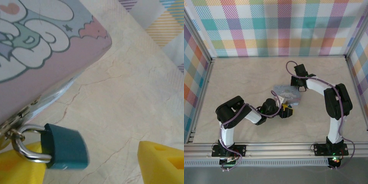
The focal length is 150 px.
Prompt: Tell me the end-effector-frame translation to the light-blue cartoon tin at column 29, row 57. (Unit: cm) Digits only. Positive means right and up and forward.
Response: (-2.4, 5.9, -1.1)

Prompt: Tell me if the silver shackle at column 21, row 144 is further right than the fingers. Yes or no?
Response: no

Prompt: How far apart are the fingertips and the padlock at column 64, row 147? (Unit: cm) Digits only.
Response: 2.4

